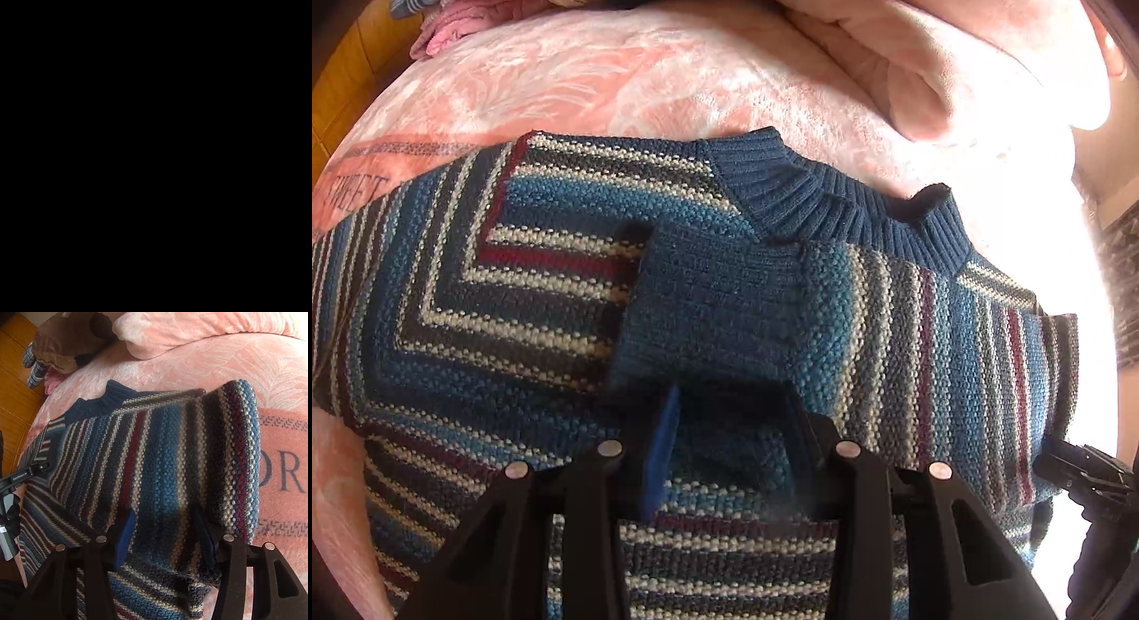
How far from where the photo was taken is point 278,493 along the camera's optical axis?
9.4 centimetres

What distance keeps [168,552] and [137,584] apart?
0.191 ft

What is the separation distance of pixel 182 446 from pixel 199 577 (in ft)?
0.35

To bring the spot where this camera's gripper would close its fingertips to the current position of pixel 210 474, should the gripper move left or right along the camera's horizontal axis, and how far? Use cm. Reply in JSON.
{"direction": "right", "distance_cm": 3.0}

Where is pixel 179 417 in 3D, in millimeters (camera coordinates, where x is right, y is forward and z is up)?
(25, 140, 49)

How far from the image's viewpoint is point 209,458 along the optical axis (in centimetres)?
10.2

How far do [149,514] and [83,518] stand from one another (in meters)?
0.08

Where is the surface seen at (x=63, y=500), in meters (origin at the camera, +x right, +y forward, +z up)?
(-0.130, 0.175, -0.047)

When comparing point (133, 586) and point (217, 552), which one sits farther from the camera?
point (133, 586)

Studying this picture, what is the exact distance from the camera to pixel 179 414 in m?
0.14

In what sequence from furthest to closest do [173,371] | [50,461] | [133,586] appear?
1. [50,461]
2. [173,371]
3. [133,586]

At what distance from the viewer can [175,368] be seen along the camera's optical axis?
0.686 ft

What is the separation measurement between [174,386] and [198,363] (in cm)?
6.8

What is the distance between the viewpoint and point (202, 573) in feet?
0.24

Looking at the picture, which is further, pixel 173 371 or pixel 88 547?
pixel 173 371

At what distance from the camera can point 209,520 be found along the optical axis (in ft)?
0.29

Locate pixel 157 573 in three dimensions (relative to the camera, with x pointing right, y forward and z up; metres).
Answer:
(0.001, 0.107, -0.098)

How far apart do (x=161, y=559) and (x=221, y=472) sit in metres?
0.08

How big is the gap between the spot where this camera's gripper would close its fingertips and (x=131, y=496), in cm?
3.5

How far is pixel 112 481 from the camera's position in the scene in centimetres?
15.3

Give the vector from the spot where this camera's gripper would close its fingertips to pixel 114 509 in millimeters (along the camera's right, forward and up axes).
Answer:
(-51, 12, 0)

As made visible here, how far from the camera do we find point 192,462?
113 mm

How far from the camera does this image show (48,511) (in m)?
0.21

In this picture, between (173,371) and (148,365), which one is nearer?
(173,371)

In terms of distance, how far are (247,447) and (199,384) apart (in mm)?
141

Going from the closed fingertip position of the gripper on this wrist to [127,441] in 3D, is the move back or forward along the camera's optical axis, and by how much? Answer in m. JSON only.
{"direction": "forward", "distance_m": 0.040}

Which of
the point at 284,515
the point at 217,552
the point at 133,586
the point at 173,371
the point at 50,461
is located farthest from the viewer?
the point at 50,461
